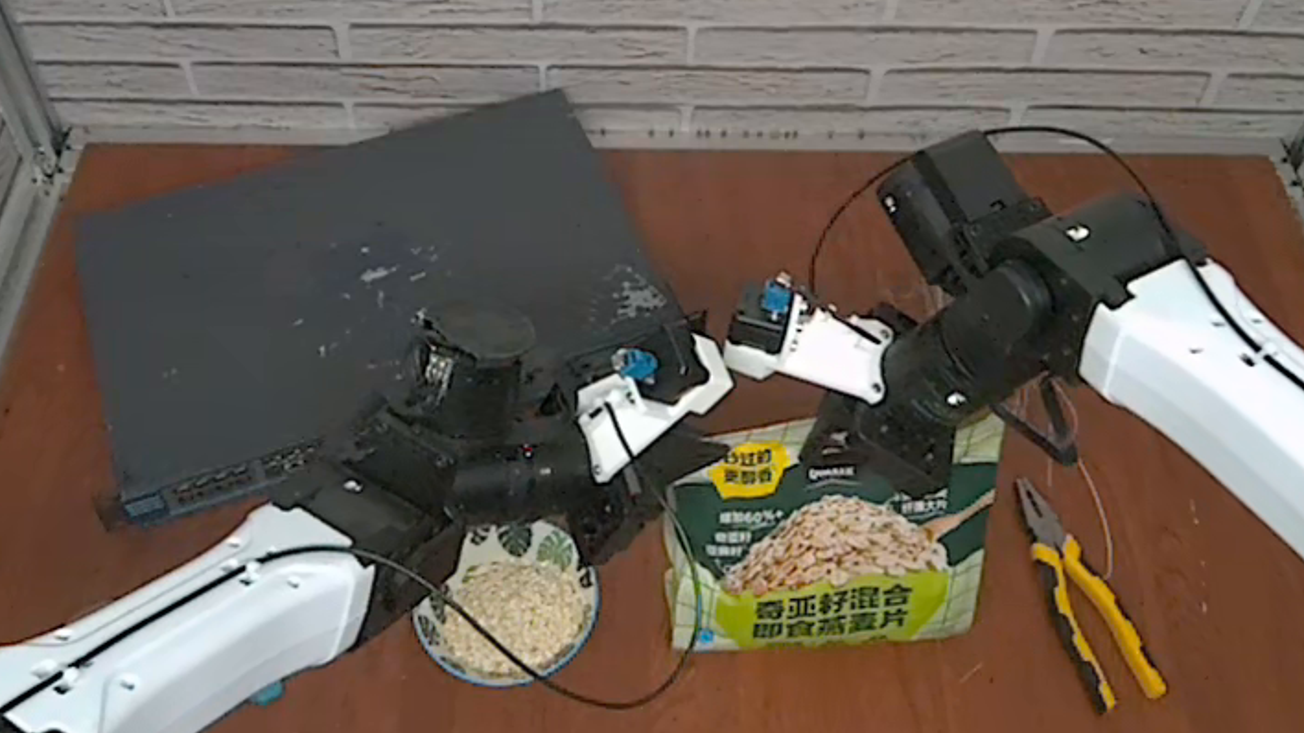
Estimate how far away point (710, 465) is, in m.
0.810
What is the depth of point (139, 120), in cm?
126.2
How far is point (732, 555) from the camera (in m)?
0.840
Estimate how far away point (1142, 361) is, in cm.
57.0
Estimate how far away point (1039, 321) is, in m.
0.604
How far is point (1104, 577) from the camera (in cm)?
95.7
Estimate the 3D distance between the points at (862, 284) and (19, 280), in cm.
73.2
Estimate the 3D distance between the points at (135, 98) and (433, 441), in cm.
72.3
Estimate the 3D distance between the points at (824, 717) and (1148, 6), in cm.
67.4
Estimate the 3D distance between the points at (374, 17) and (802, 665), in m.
0.649
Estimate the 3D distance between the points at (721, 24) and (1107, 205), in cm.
60.2
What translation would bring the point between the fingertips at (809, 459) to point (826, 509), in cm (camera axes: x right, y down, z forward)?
1.4, 3.5, 2.5
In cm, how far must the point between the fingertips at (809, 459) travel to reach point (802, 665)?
17.9
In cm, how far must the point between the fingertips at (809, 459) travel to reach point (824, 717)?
19.8
